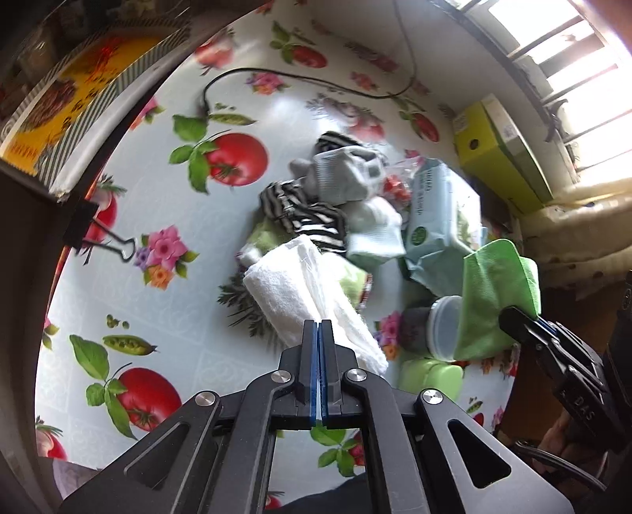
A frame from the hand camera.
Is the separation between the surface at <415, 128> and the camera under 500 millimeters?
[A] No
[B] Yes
[B] Yes
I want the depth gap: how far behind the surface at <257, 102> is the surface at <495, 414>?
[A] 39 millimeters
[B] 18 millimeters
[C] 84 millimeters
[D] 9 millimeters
[C] 84 millimeters
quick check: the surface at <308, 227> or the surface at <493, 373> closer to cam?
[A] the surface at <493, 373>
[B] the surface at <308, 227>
[B] the surface at <308, 227>
